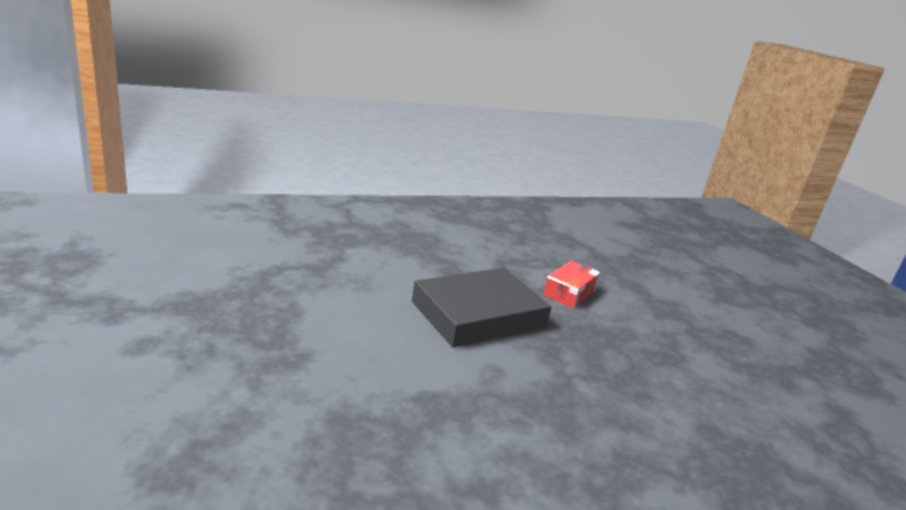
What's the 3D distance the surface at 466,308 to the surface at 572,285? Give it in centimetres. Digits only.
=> 14.8
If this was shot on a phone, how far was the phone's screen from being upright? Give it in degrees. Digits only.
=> 26
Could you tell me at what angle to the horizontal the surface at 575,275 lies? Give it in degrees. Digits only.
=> 0
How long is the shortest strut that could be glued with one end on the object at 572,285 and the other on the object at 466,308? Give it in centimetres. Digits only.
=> 4.0
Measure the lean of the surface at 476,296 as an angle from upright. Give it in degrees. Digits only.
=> 90
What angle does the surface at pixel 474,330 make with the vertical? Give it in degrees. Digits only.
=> 0
